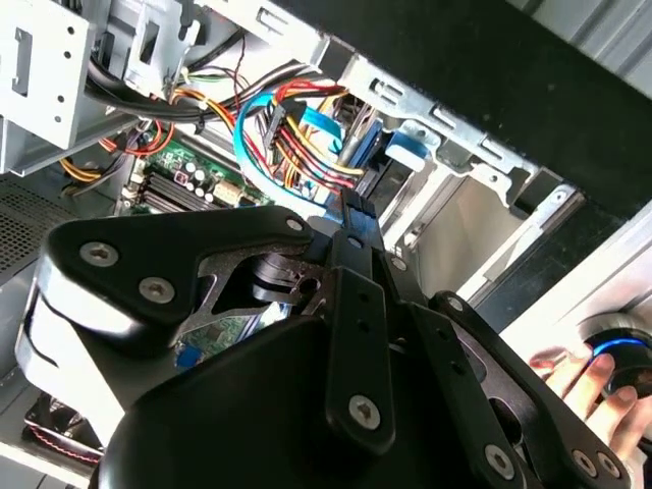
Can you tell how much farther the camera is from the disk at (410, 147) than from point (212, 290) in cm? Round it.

Approximately 7 cm.

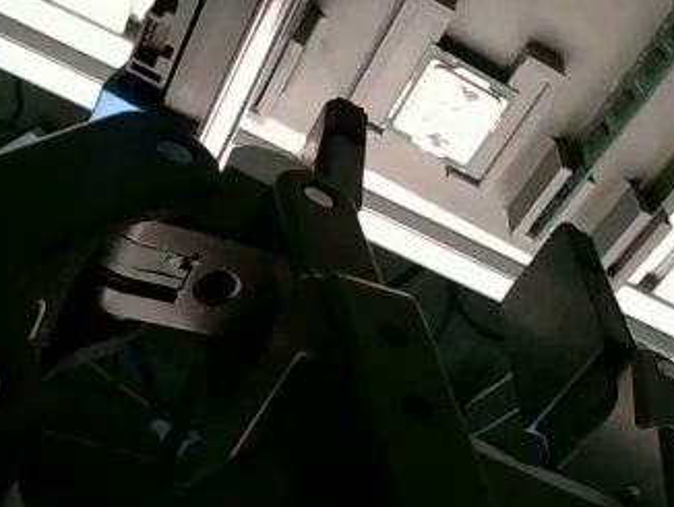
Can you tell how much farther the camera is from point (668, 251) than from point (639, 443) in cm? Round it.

Approximately 24 cm.

